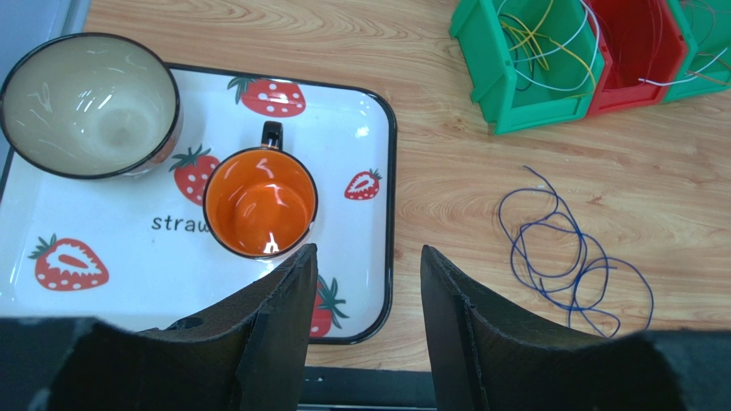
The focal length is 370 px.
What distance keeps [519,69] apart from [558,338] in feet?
1.553

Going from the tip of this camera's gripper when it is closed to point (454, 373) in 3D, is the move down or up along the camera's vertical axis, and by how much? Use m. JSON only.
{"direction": "down", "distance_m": 0.020}

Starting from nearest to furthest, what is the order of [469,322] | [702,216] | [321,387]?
[469,322] → [321,387] → [702,216]

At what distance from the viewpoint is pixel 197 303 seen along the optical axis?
1.127ft

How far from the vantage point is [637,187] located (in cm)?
46.6

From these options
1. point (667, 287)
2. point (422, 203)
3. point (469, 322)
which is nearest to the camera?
point (469, 322)

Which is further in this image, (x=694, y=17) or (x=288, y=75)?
(x=694, y=17)

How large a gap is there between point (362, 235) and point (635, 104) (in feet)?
1.221

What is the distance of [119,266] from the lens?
0.338m

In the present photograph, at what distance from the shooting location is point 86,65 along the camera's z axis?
31.6 centimetres

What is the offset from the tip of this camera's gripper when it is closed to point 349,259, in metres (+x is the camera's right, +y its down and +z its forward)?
(-0.020, 0.032, 0.227)

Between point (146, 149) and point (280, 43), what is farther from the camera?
point (280, 43)

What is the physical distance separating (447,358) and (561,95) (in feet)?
1.453

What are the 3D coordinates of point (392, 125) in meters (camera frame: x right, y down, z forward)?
(0.024, -0.091, 0.403)

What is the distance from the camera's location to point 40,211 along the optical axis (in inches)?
13.20

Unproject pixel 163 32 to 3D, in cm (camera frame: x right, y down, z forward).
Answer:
(-22.3, -19.0, 39.5)

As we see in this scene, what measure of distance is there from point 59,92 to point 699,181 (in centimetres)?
72.5

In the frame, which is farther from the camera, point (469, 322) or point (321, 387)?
point (321, 387)

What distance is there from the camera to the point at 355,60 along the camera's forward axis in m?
0.431

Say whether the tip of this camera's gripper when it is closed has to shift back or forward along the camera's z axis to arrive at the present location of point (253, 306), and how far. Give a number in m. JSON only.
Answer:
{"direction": "back", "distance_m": 0.065}

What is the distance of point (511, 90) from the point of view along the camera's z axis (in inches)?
14.92

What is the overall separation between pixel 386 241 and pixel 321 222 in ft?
0.225

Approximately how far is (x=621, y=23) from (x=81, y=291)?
0.680m

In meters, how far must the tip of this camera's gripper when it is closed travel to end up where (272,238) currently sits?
0.232

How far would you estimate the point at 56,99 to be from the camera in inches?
12.27

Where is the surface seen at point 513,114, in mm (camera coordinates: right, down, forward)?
(155, -103, 402)

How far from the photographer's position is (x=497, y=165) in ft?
1.429
